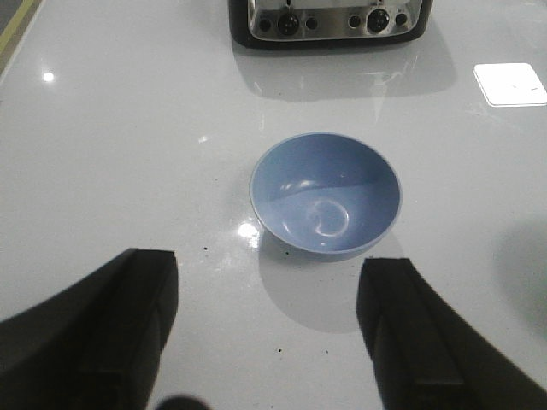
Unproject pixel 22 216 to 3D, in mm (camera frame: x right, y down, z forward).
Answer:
(-252, 31, 424)

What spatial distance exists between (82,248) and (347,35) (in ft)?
1.318

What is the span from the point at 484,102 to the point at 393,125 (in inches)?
4.67

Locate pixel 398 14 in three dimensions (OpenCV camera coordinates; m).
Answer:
(0.157, -0.217, 0.533)

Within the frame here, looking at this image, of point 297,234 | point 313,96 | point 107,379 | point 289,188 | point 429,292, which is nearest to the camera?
point 107,379

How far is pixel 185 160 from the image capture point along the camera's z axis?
0.464 m

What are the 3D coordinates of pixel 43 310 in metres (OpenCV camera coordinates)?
(-0.044, 0.024, 0.081)

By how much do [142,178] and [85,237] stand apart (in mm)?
83

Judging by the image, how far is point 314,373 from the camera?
13.02 inches

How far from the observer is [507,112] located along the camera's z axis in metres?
0.498

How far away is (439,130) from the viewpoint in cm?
48.3

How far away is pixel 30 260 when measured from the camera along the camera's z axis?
395mm

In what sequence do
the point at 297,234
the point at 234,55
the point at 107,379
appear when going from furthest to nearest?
1. the point at 234,55
2. the point at 297,234
3. the point at 107,379

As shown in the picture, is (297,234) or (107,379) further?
(297,234)

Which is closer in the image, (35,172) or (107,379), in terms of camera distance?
(107,379)

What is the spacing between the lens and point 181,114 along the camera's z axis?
1.665 ft

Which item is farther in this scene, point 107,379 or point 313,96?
point 313,96

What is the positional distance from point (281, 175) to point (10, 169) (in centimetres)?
29.8

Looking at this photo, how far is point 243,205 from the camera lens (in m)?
0.427

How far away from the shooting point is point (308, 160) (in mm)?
424

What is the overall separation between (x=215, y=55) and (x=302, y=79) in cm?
12.7

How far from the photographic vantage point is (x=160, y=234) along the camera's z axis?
0.408 m
